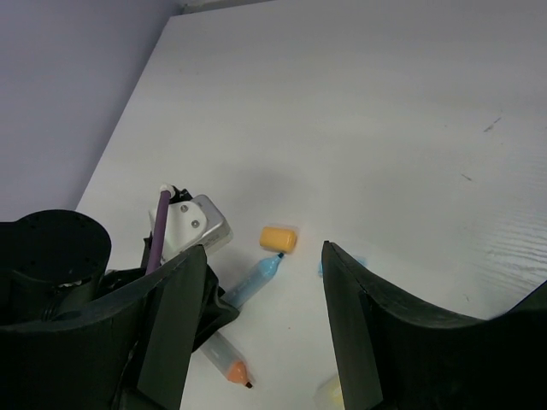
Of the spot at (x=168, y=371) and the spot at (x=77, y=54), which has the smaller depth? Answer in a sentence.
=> The spot at (x=168, y=371) is closest.
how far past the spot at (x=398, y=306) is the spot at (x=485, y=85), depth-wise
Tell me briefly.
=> Around 0.244 m, I think.
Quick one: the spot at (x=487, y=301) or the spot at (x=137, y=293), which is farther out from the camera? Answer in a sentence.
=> I'd go with the spot at (x=487, y=301).
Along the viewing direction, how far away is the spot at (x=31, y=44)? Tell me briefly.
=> Looks like 0.553 m.
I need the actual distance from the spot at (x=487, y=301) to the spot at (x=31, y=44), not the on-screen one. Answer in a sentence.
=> They're about 0.727 m apart.
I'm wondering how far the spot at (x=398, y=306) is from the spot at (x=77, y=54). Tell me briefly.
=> About 0.721 m, straight-line.
